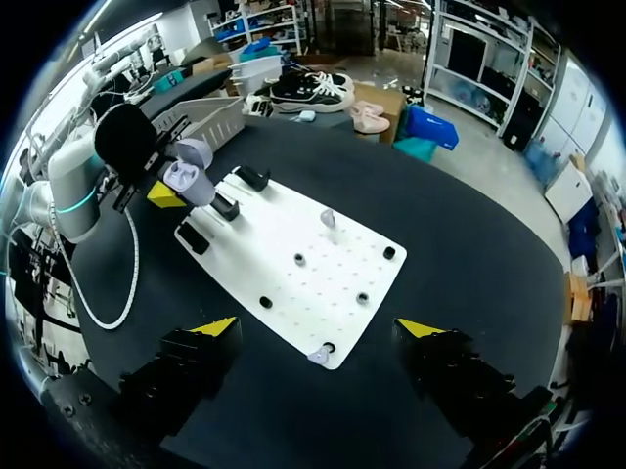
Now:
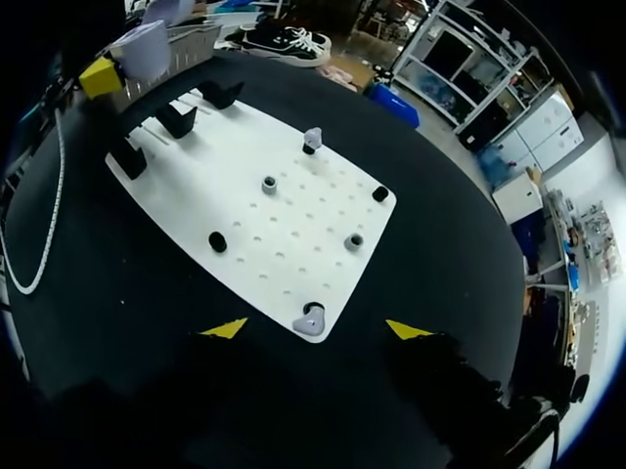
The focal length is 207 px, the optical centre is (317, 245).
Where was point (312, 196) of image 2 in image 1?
[332, 263]
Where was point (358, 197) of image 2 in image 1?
[370, 258]
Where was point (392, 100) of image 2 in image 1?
[428, 120]
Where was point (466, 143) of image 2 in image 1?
[510, 144]
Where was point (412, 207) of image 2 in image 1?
[423, 255]
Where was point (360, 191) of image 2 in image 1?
[372, 253]
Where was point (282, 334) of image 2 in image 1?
[308, 363]
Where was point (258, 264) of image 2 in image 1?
[293, 316]
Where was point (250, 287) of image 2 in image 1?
[288, 331]
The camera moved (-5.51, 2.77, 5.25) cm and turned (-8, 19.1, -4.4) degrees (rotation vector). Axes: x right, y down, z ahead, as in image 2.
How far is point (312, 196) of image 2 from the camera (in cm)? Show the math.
Same point in image 1: (332, 263)
Lens distortion: small
Without the rotation = (332, 263) rotated by (8, -19.1, 4.4) degrees = (261, 232)
Shift in x = 261 - 312 = -51 px
Pixels from centre = 261 - 317 = -56 px
Depth = (focal length * move right - pixels from centre * move ahead) / shift = (207 * (-5.51) - (-56) * 5.25) / (-51) = (-1140.57 - (-294)) / (-51) = -846.57 / (-51) = 16.6 cm
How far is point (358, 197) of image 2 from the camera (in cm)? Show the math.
Same point in image 1: (370, 258)
Lens distortion: small
Without the rotation = (370, 258) rotated by (8, -19.1, 4.4) degrees = (300, 230)
Shift in x = 300 - 358 = -58 px
Pixels from centre = 300 - 317 = -17 px
Depth = (focal length * move right - pixels from centre * move ahead) / shift = (207 * (-5.51) - (-17) * 5.25) / (-58) = (-1140.57 - (-89.25)) / (-58) = -1051.32 / (-58) = 18.1 cm
